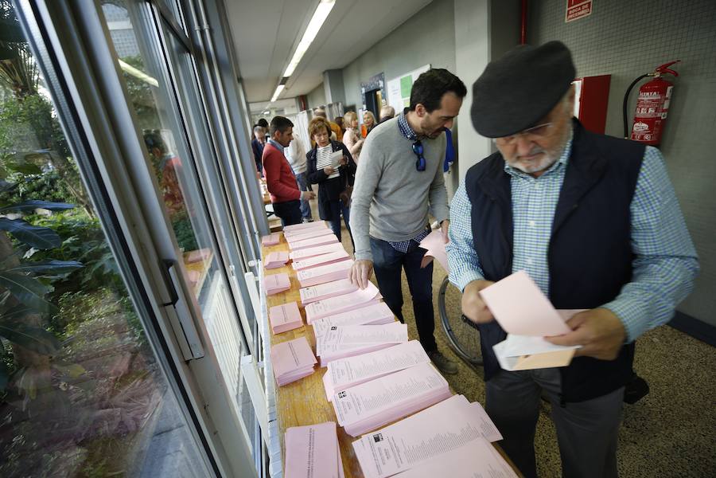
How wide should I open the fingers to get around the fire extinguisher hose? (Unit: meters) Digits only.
0.02
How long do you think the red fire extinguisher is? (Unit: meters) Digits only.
0.48
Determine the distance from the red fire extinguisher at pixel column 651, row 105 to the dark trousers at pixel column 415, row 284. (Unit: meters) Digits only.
1.77
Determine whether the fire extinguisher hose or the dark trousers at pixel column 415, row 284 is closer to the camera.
dark trousers
